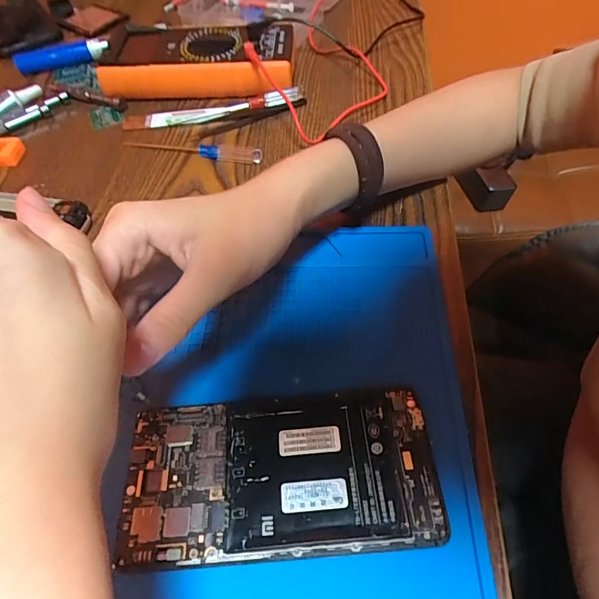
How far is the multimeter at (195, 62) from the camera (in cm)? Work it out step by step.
Edges: (96, 66), (293, 62)
Real size parallel to the image plane ≈ 19.1 cm
Size in the image = √((293 − 96)² + (66 − 62)²) = 197 px
Focal length ≈ 410 px
Distance from the camera = focal length × real size / size in the image = 410 × 19.1 / 197 = 39.8 cm
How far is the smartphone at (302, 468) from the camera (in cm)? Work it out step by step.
Edges: (123, 492), (434, 464)
Real size parallel to the image plane ≈ 15.0 cm
Size in the image = √((434 − 123)² + (492 − 464)²) = 312 px
Distance from the camera = focal length × real size / size in the image = 410 × 15.0 / 312 = 19.7 cm
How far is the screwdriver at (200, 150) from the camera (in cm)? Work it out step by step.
Edges: (126, 145), (262, 157)
Real size parallel to the image plane ≈ 11.5 cm
Size in the image = √((262 − 126)² + (157 − 145)²) = 137 px
Distance from the camera = focal length × real size / size in the image = 410 × 11.5 / 137 = 34.4 cm
